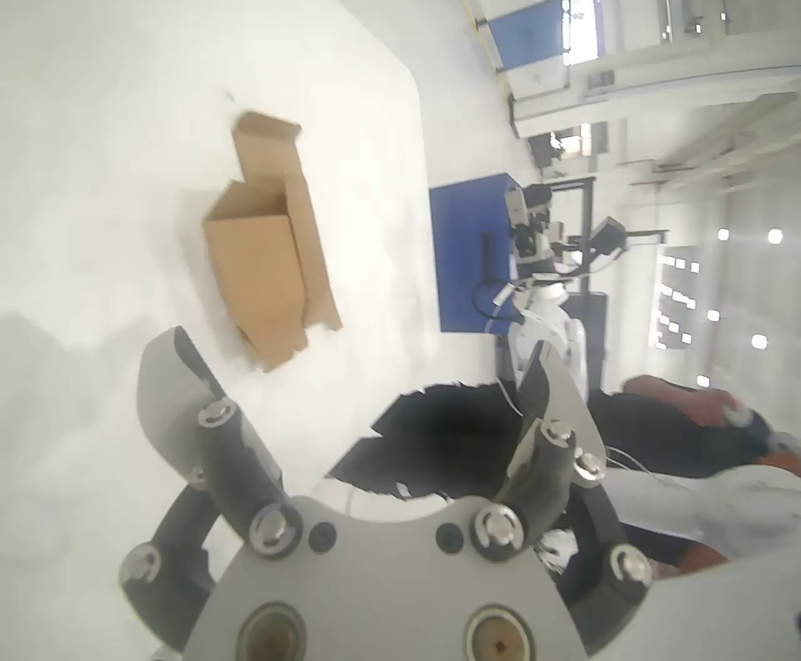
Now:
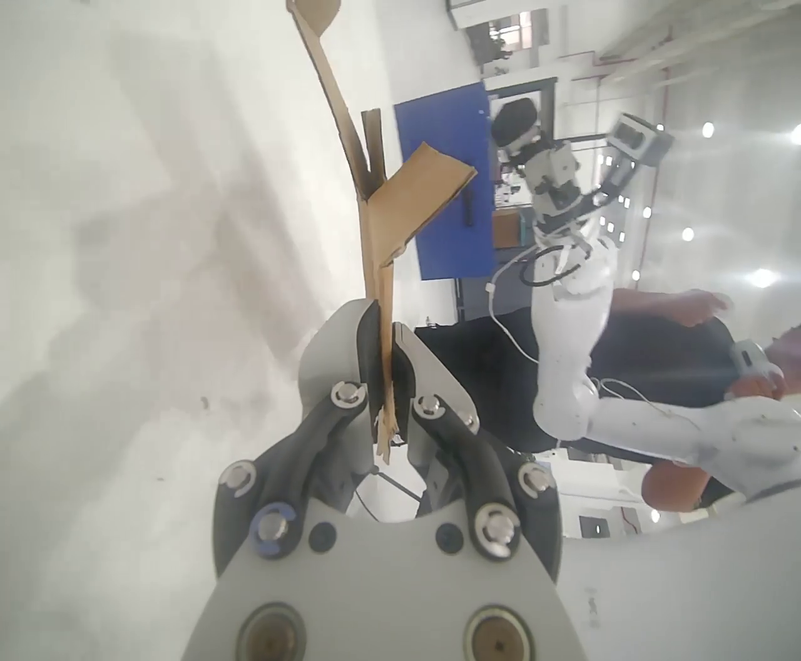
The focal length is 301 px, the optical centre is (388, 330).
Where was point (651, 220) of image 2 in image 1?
[720, 323]
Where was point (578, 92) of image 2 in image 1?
[637, 196]
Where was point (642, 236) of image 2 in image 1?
[709, 339]
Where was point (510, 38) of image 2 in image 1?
[571, 147]
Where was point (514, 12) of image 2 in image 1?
[576, 124]
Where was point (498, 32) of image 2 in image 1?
[559, 142]
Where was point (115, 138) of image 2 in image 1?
[231, 176]
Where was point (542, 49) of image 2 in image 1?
[601, 156]
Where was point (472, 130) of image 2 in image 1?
[494, 212]
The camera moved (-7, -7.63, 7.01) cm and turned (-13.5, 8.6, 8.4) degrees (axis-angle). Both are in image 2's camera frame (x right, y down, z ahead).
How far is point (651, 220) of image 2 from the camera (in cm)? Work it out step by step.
In image 1: (720, 323)
Lens distortion: too large to triangulate
Depth ≈ 547.1 cm
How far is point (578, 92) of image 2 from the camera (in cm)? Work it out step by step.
In image 1: (637, 196)
Lens distortion: too large to triangulate
Depth ≈ 534.4 cm
